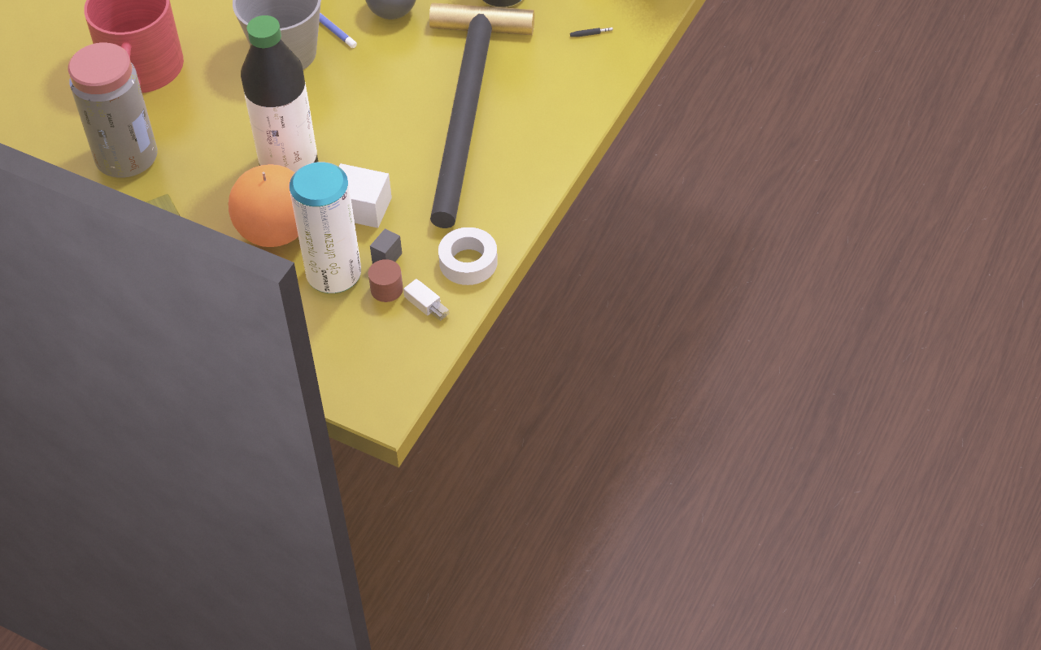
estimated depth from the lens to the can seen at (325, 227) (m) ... 1.55
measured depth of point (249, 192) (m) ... 1.62
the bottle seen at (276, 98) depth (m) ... 1.62
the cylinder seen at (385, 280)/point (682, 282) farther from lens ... point (682, 282)
